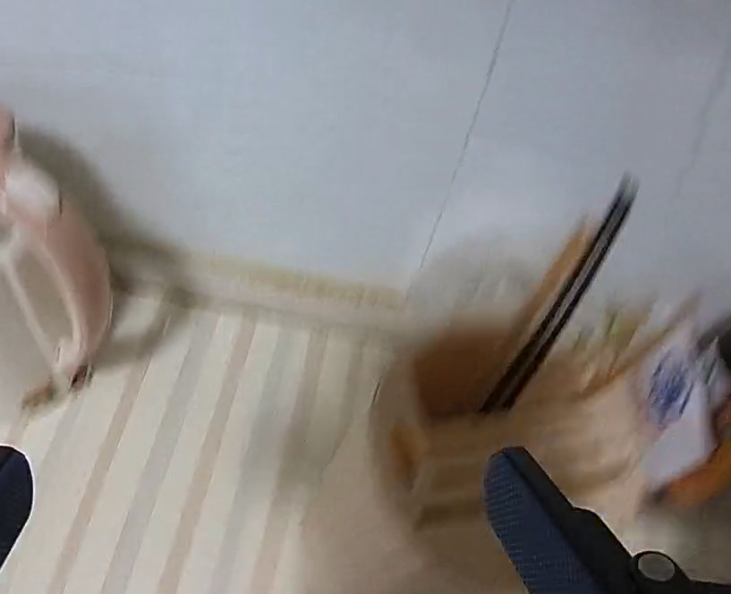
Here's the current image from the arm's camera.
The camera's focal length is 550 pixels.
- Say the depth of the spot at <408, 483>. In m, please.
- Somewhere near 0.209 m.
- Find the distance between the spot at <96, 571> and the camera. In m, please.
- Around 0.317 m.
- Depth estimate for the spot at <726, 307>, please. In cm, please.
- Depth: 43.2 cm.
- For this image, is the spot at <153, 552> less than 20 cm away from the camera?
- No.
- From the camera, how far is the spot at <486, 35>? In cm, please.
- Close to 28.5 cm.
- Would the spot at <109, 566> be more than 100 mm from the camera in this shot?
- Yes.
